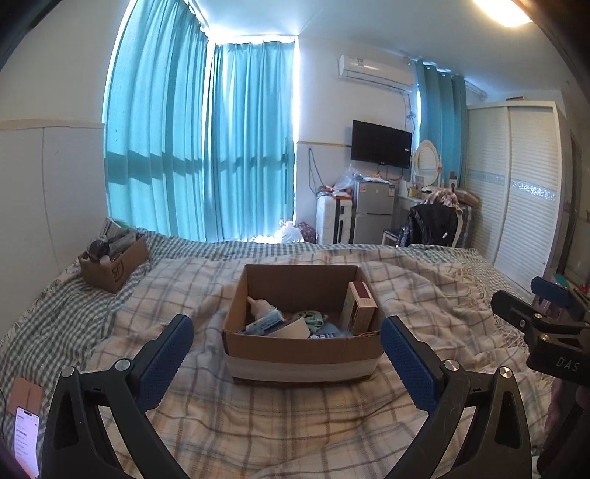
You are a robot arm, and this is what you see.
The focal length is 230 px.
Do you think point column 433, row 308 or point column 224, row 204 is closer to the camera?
Point column 433, row 308, by the look of it.
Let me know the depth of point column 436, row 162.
I'd estimate 2.10 m.
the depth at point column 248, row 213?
2.48 m from the camera.
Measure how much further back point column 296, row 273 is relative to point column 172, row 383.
Point column 296, row 273 is 0.15 m farther back.
